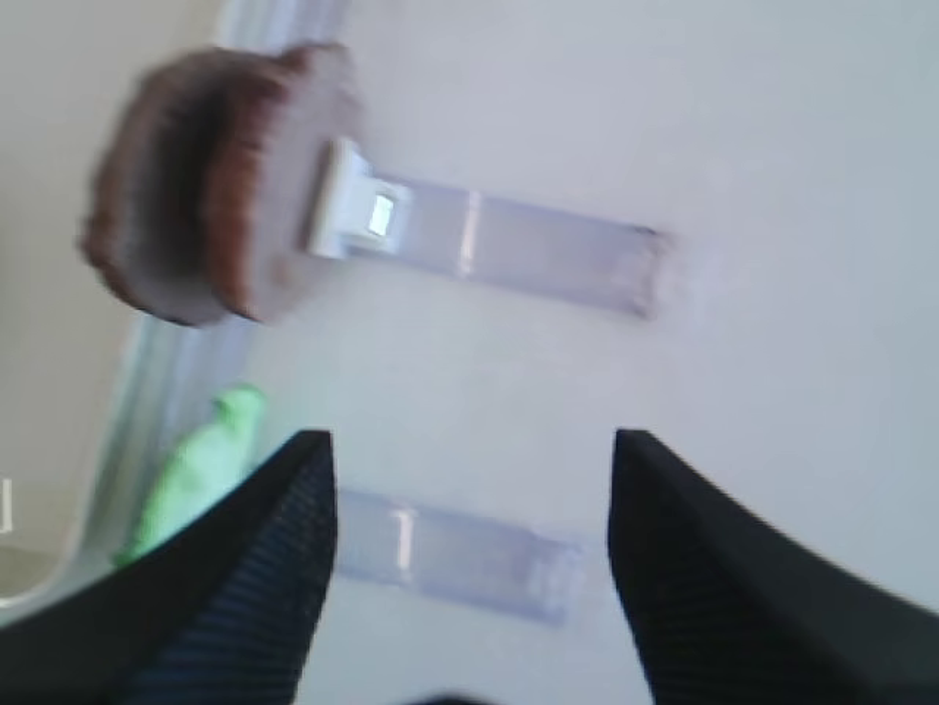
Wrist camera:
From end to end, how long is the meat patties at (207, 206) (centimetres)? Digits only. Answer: 8.5
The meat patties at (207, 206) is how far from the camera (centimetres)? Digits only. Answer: 19.0
